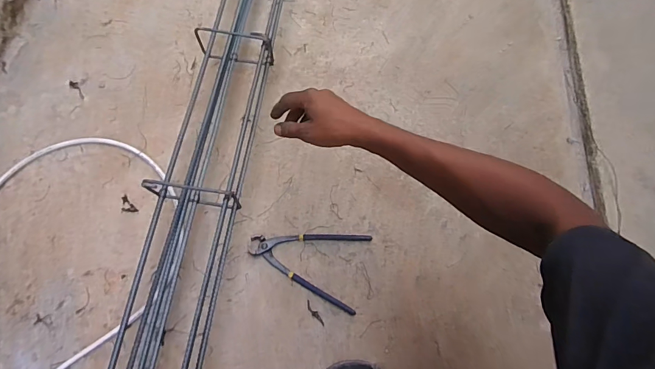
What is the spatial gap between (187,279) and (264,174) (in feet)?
0.766

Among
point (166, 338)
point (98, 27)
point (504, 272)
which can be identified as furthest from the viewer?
point (98, 27)

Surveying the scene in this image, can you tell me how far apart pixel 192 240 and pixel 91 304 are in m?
0.192

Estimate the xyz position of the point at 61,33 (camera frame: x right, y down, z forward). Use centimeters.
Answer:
(-59.3, -33.8, 86.3)

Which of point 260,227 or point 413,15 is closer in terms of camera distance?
point 260,227

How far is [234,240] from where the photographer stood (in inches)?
27.20

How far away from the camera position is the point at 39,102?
2.620 ft

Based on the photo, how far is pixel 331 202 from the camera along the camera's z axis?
0.732 m

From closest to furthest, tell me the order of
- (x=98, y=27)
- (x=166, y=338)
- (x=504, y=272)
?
(x=166, y=338) → (x=504, y=272) → (x=98, y=27)

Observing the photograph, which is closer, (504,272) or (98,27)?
(504,272)

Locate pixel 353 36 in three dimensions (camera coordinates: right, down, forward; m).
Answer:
(0.060, -0.343, 0.899)

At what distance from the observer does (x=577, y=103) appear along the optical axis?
2.852 ft

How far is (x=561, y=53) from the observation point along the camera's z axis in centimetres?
92.5

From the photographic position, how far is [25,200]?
0.712 meters

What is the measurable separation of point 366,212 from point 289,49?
16.33 inches

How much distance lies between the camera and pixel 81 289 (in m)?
0.655

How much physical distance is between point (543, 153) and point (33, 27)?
1.138 metres

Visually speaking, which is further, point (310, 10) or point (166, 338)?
point (310, 10)

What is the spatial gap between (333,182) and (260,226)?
16.2 cm

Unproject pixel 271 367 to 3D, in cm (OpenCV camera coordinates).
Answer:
(-8.9, 29.3, 62.0)

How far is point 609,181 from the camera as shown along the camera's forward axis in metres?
0.776

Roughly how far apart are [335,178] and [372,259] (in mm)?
171

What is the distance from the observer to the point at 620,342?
23.2cm
